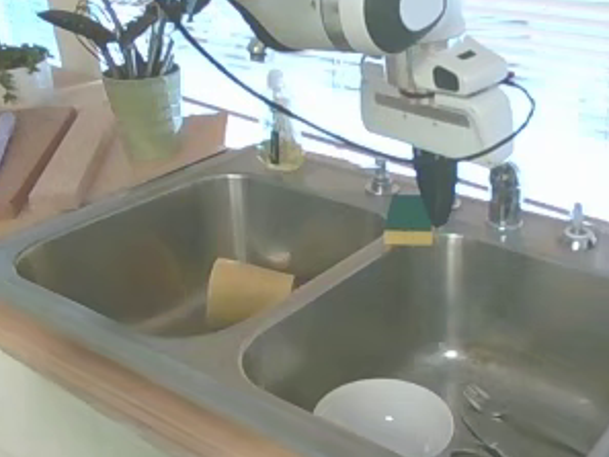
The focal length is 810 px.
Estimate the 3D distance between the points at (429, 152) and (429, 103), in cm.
6.1
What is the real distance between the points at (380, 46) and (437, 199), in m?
0.235
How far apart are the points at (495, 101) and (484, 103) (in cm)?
1.3
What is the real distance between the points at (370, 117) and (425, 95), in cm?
11.1
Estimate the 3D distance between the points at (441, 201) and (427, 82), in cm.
15.1
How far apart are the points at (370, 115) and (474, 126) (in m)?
0.164
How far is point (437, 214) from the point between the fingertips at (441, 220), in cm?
2.0
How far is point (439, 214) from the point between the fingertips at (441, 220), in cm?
2.2
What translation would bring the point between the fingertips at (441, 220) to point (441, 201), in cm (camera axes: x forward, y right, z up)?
-3.0, -0.1, 2.0
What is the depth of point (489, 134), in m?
0.775
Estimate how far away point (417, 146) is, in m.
0.875
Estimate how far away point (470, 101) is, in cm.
76.8
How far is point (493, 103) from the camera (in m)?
0.776
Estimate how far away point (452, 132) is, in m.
0.814
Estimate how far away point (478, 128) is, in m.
0.775
